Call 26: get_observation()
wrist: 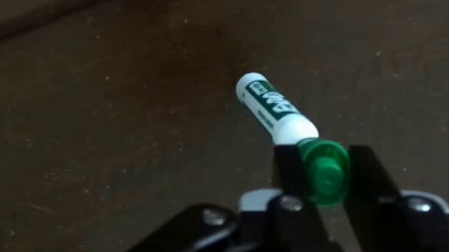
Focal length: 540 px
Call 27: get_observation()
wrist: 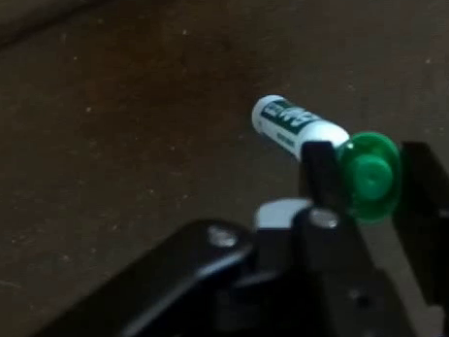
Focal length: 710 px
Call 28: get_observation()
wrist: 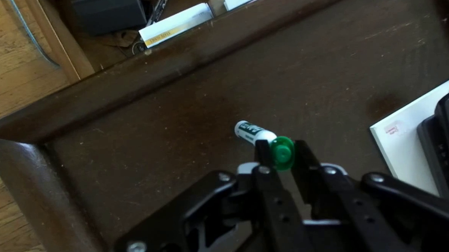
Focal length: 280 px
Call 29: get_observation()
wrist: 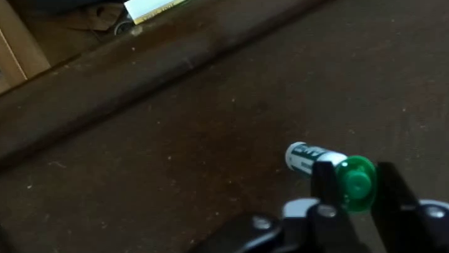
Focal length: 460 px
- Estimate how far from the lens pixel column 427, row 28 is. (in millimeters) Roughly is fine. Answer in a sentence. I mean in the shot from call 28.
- That's 307 mm.
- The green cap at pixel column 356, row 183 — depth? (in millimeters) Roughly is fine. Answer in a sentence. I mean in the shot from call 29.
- That's 156 mm.
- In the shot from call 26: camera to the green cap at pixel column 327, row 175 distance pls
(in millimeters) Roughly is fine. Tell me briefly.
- Estimated at 158 mm.
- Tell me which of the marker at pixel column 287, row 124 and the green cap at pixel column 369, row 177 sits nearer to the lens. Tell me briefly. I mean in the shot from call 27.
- the green cap
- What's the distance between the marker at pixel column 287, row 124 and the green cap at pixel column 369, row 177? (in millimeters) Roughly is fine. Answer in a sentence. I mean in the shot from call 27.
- That's roughly 107 mm.
